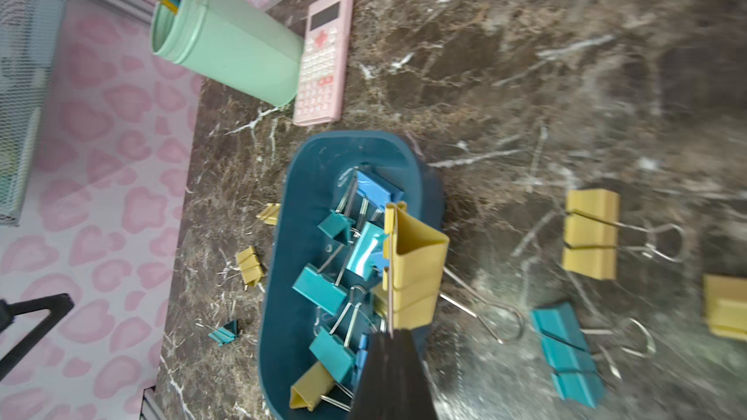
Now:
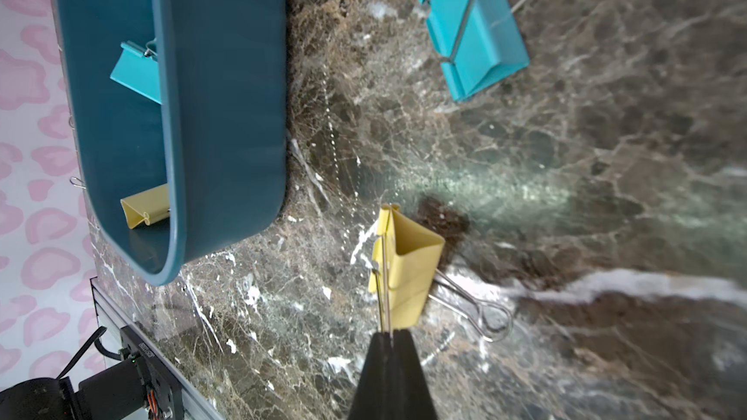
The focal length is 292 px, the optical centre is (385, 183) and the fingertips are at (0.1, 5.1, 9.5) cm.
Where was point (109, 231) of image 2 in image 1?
[275, 405]
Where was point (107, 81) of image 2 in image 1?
[289, 289]
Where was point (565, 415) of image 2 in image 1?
out of view
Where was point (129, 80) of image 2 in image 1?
[305, 290]
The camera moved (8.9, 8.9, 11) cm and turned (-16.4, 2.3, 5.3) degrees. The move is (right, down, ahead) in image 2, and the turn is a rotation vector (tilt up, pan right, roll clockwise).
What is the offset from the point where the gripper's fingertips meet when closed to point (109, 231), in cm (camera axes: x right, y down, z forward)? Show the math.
Same point in image 1: (275, 405)
Lens distortion: small
Corrected for the turn = (275, 405) rotated by (16.4, -2.3, -5.3) degrees = (294, 304)
Disparity in x = 294 - 109 = 185 px
Pixels from centre = 294 - 385 = -91 px
Depth = (focal length * move right - pixels from centre * move ahead) / disparity = (292 * 8.9 - (-91) * 11) / 185 = (2598.8 - (-1001)) / 185 = 3599.8 / 185 = 19.5 cm
Right of the camera: about -18.5 cm
Down from the camera: about 3.0 cm
From the fingertips = (right, down, depth) - fingertips = (-18.5, 3.0, 19.5) - (0.1, 5.1, 9.5) = (-18.6, -2.1, 10.0) cm
Between the fingers? no
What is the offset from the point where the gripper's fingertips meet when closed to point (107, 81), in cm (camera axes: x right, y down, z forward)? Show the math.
Same point in image 1: (289, 289)
Lens distortion: small
Corrected for the turn = (289, 289) rotated by (16.4, -2.3, -5.3) degrees = (288, 210)
Disparity in x = 288 - 107 = 181 px
Pixels from centre = 288 - 385 = -97 px
Depth = (focal length * move right - pixels from centre * move ahead) / disparity = (292 * 8.9 - (-97) * 11) / 181 = (2598.8 - (-1067)) / 181 = 3665.8 / 181 = 20.3 cm
Right of the camera: about -19.4 cm
Down from the camera: about -6.7 cm
From the fingertips = (right, down, depth) - fingertips = (-19.4, -6.7, 20.3) - (0.1, 5.1, 9.5) = (-19.5, -11.8, 10.8) cm
Between the fingers? no
